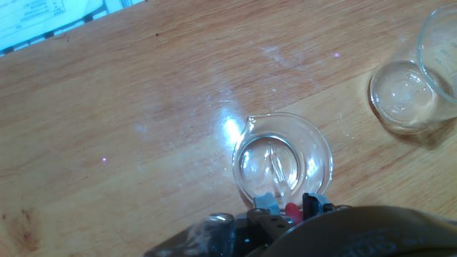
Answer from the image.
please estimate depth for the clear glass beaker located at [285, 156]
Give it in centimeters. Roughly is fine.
31 centimeters
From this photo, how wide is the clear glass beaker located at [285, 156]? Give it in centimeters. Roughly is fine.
10 centimeters
